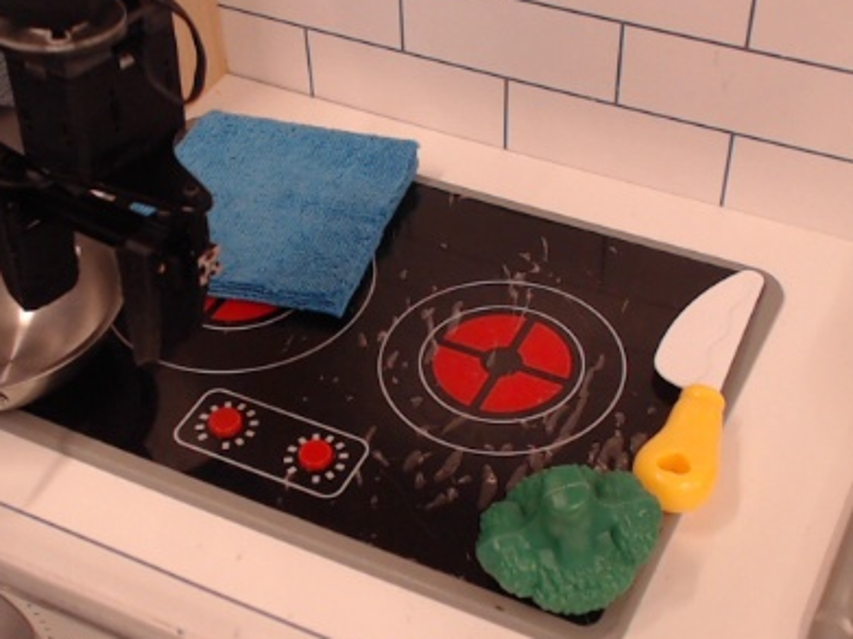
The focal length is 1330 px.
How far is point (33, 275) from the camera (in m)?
0.456
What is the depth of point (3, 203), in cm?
43.2
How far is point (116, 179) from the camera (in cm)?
40.2
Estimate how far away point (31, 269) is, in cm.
45.4
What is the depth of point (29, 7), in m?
0.374
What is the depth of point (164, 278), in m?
0.410
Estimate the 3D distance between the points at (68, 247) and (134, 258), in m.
0.073
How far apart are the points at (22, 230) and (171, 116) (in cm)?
6.7
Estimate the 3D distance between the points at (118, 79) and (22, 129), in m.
0.035
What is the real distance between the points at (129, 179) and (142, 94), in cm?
2.8
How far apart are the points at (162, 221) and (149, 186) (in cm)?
1.1
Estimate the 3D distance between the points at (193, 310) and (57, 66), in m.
0.094
